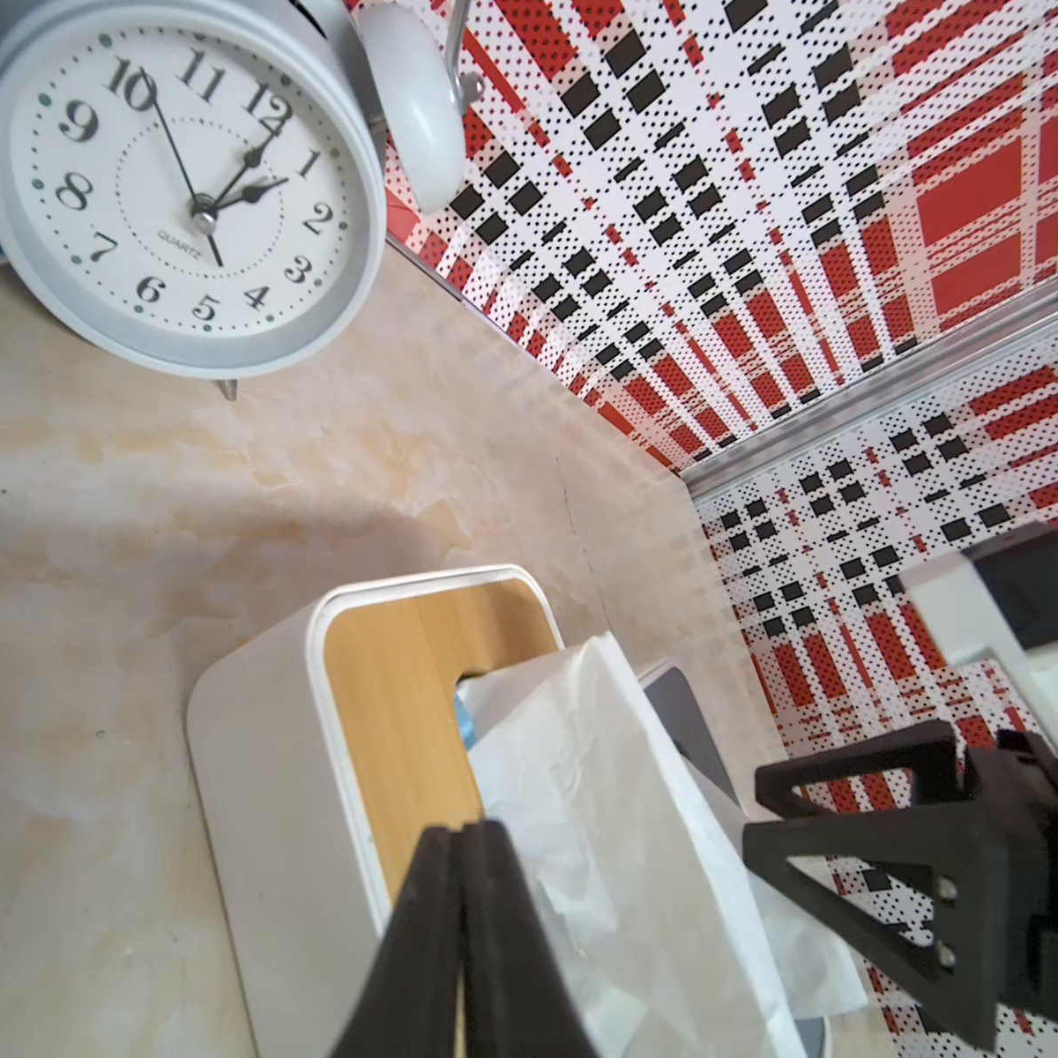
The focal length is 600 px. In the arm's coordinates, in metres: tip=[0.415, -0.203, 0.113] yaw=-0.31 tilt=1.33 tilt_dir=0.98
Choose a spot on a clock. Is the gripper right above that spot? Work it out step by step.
Clock: pixel (179, 145)
Where the gripper would land: (150, 944)
Error right in the image ≈ -0.087 m (measured parallel to the ground, though from here the point appears right of the landing spot)
Error up in the image ≈ 0.146 m
Image right, in the arm's axes = (cos(yaw), sin(yaw)) = (cos(-0.31), sin(-0.31)) = (0.952, -0.305)
Image up, in the arm's axes = (-sin(yaw), cos(yaw)) = (0.305, 0.952)
Move = error right · image right + error up · image up = -0.087 · (0.952, -0.305) + 0.146 · (0.305, 0.952) = (-0.038, 0.166) m
Goal = tip + move = (0.415, -0.203) + (-0.038, 0.166) = (0.377, -0.037) m
Length of the move = √((-0.038)² + 0.166²) = 0.170 m
Lined up (within 0.02 m)? 0.170 ≥ 0.02, so no
